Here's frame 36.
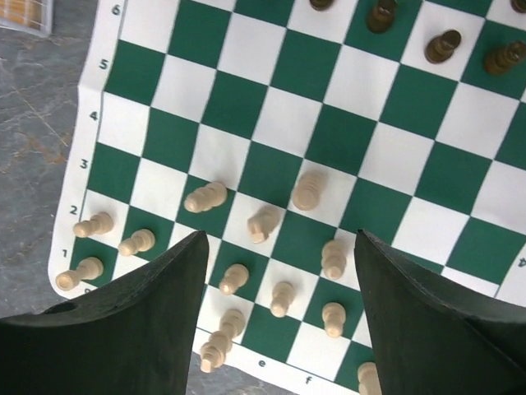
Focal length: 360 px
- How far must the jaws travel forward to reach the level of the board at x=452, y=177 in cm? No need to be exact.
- 7 centimetres.
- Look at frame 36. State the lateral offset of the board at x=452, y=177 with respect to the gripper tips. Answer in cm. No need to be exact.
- Right 11 centimetres.
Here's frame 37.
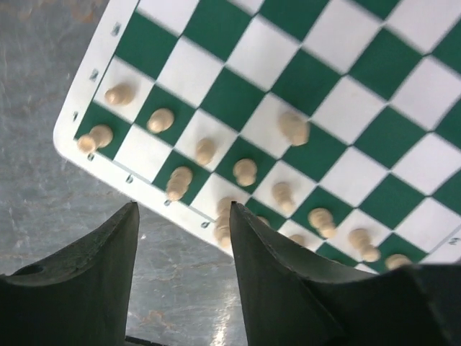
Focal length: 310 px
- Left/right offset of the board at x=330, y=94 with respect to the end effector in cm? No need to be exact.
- Right 10 centimetres.
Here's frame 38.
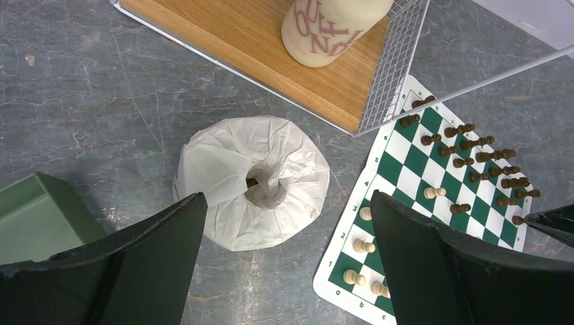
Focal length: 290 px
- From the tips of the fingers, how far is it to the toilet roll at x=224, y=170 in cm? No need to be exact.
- 7 centimetres.
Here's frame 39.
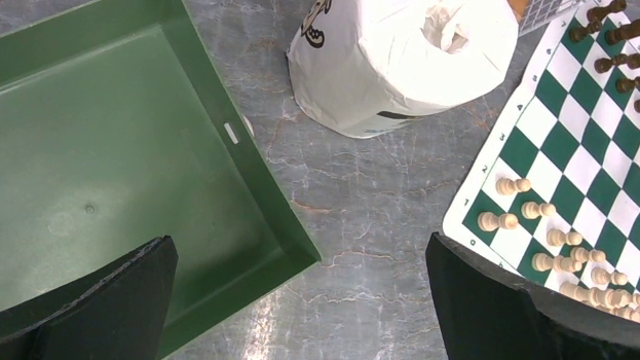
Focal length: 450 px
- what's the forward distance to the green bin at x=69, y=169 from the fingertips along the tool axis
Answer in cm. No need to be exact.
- 10 centimetres.
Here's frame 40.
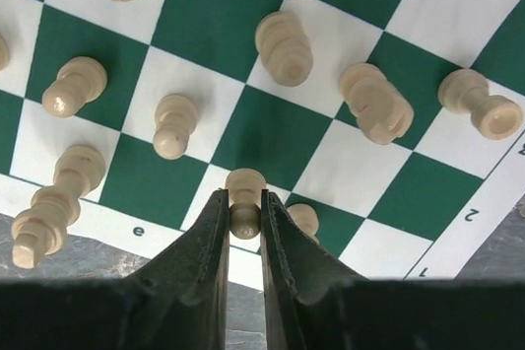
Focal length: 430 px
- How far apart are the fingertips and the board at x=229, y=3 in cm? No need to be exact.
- 7 centimetres.
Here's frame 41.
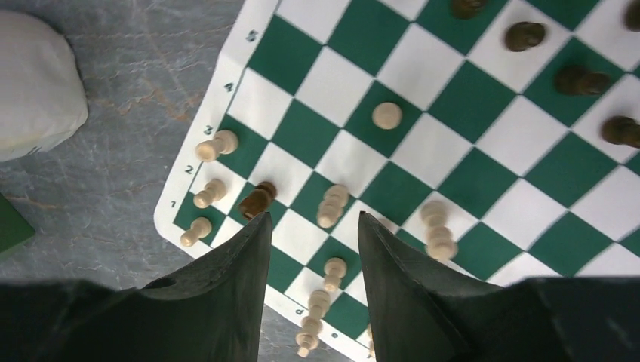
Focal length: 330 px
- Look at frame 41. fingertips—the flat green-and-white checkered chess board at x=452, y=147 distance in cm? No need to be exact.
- 11 centimetres.
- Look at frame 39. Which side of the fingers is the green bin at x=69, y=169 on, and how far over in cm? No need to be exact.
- Left 14 centimetres.
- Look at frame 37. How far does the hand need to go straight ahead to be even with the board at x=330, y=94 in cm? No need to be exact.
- 10 centimetres.
